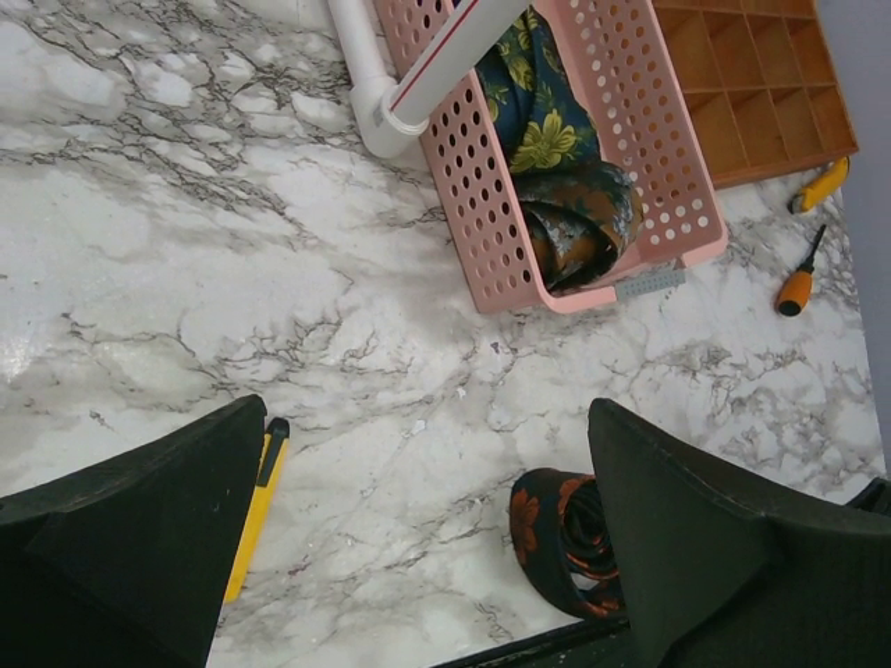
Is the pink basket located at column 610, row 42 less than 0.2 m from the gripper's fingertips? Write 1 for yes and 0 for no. 0
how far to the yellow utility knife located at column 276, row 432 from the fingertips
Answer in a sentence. It's 0.188 m.
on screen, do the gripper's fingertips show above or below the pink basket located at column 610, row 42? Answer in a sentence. In the picture, the gripper's fingertips are below the pink basket located at column 610, row 42.
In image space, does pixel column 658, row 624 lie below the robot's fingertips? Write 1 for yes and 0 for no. 1.
